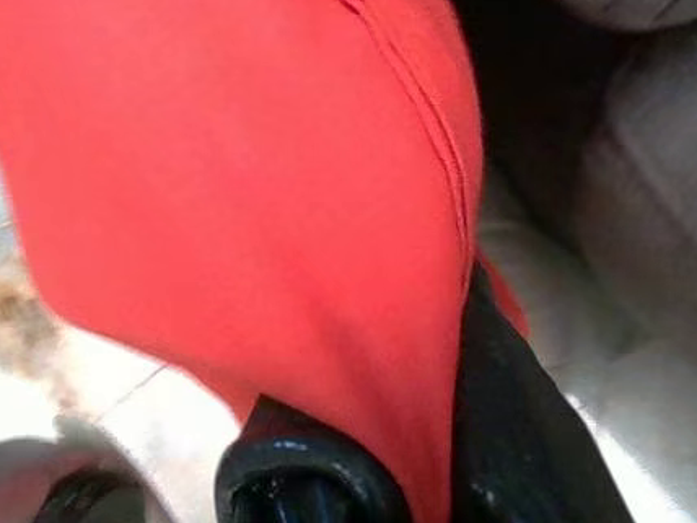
1. Going by depth from the camera, is point (591, 393) the nearer one relative to point (460, 360)? Reply YES or NO.
NO
2. Is point (162, 87) more than 100 mm from where the picture was taken? Reply YES or NO.
NO
3. Can you tell how far point (367, 43) is from the camera (millimeters)? No need to be exact.
71 mm
